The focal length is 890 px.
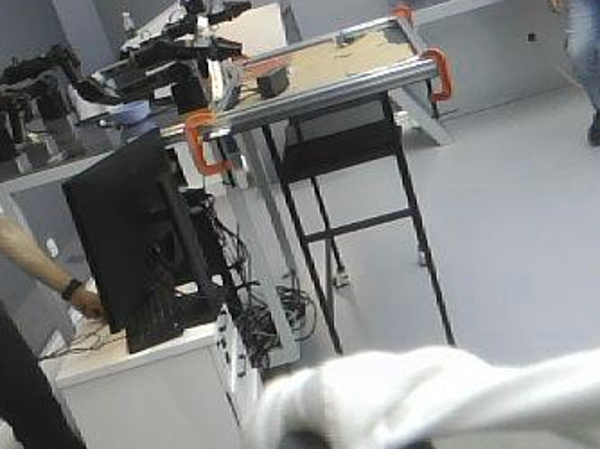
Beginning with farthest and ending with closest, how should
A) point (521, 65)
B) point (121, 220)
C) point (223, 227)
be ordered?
point (521, 65) > point (223, 227) > point (121, 220)

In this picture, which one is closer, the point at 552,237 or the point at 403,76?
the point at 403,76

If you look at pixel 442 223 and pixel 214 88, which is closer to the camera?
pixel 214 88

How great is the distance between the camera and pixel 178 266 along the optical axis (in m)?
2.216

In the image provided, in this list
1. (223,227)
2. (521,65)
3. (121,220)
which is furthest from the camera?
(521,65)

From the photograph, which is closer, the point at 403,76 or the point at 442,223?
the point at 403,76

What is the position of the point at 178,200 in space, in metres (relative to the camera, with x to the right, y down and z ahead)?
(-0.289, -0.058, 2.155)

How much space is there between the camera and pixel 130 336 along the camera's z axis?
2.093 m

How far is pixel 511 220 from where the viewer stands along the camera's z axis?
362.9 cm

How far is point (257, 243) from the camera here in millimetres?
2780

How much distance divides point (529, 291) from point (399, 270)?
24.16 inches

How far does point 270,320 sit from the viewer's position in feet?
9.351

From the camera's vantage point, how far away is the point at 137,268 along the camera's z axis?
207.8 centimetres

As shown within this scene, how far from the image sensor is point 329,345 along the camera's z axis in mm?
3030

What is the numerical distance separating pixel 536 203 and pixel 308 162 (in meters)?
1.436

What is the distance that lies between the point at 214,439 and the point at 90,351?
36.7 centimetres

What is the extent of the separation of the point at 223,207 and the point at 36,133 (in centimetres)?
60.4

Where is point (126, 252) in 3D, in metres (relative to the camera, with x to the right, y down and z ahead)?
(-0.388, 0.064, 2.025)

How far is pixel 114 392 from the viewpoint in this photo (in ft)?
6.887

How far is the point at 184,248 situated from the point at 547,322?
4.178 feet

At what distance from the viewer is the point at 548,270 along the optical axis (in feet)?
10.261

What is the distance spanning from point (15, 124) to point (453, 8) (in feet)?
9.228

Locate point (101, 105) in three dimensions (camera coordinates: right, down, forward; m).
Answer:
(-0.614, -0.370, 2.827)
